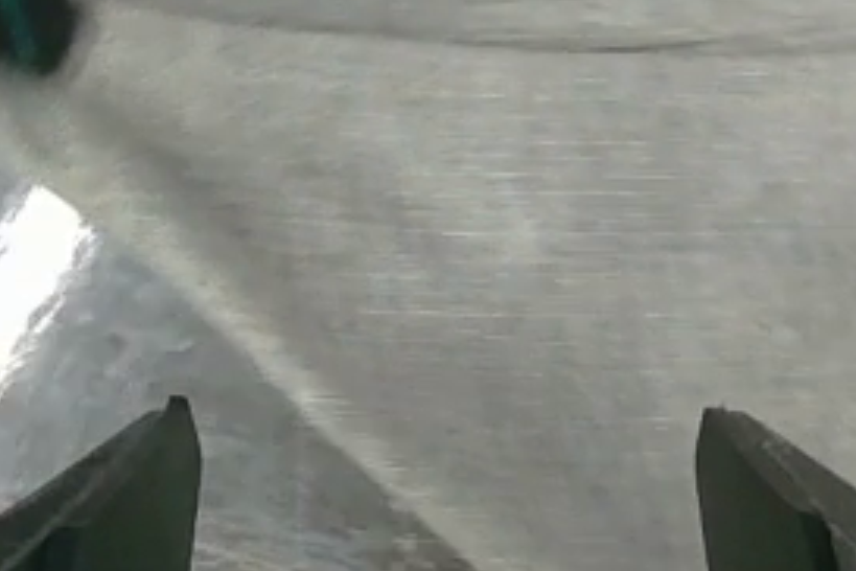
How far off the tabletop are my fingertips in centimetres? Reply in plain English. The drop is 9.4 cm.
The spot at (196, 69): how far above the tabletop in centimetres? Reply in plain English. Its height is 0.0 cm.
